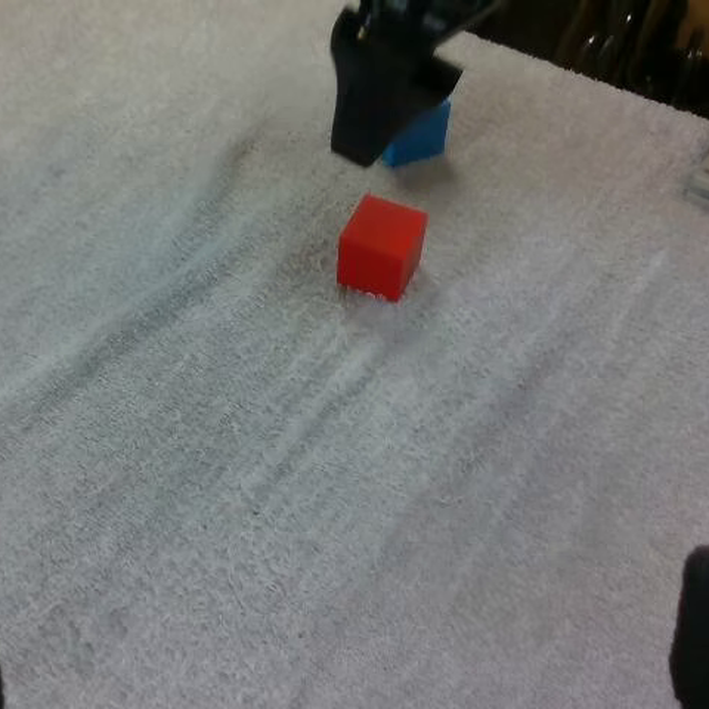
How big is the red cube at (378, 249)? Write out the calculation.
Physical size: about 5.2 cm
Opposite edges: (365, 293), (394, 203)
Apparent size = sqrt((394 - 365)^2 + (293 - 203)^2) = 95 px
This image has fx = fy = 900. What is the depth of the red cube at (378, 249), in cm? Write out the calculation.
Distance from the camera = focal length * physical size / apparent size = 900 * 5.2 / 95 = 49.3 cm
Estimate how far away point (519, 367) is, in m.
0.477
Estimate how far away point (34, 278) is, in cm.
52.0
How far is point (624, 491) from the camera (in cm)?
43.2
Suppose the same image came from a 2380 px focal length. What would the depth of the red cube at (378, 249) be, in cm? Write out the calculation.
Distance from the camera = focal length * physical size / apparent size = 2380 * 5.2 / 95 = 130.3 cm
